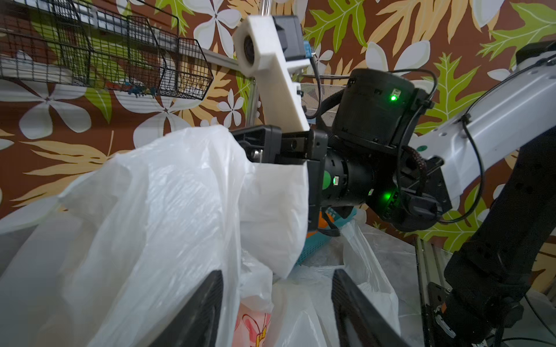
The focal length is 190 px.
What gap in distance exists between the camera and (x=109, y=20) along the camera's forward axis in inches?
15.27

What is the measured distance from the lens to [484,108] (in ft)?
0.670

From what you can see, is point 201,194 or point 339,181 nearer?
point 201,194

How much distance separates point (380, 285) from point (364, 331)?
33.6cm

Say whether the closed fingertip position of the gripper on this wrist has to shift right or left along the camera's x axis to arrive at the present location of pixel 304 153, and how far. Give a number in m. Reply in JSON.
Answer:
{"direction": "right", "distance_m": 0.018}

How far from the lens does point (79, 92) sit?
41.1cm

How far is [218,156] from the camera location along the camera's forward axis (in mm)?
104

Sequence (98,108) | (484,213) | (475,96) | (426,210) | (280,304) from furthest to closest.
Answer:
(484,213) > (475,96) > (98,108) > (280,304) > (426,210)

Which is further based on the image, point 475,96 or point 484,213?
point 484,213

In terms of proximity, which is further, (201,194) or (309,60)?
(309,60)

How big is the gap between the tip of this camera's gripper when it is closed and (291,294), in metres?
0.238

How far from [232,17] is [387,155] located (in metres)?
0.715

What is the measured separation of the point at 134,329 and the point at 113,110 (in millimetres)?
557

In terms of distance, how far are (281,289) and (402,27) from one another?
0.694 m

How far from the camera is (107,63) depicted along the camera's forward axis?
0.427 meters

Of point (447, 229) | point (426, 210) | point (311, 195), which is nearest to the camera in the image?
point (311, 195)

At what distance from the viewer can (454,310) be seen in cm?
33.9

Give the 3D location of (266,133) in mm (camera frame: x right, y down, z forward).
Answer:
(-7, -24, 132)

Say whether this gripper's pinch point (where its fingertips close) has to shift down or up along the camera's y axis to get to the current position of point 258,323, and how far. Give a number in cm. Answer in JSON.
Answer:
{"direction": "down", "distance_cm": 13.3}

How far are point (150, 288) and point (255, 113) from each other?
2.785 feet

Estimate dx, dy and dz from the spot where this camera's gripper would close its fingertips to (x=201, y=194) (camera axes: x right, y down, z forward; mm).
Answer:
(-36, -40, -1)

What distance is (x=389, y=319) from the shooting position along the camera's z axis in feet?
0.859

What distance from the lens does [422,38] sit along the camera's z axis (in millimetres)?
526

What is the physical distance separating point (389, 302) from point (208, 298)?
0.320 metres

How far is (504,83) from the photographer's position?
215 mm

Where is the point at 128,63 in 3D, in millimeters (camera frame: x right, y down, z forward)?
(-347, -236, 453)

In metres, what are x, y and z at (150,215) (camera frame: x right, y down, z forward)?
(-0.054, 0.018, 0.083)
